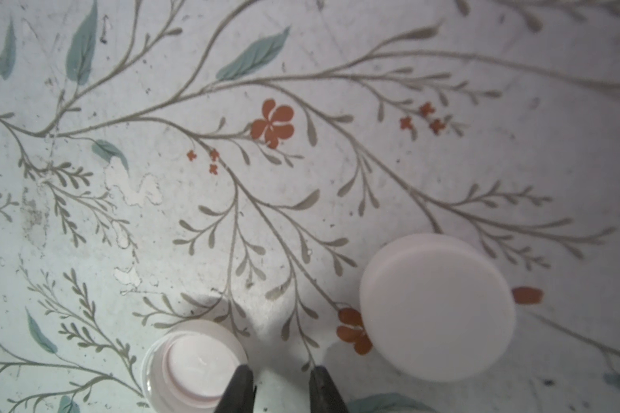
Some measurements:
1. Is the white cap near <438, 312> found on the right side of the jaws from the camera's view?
yes
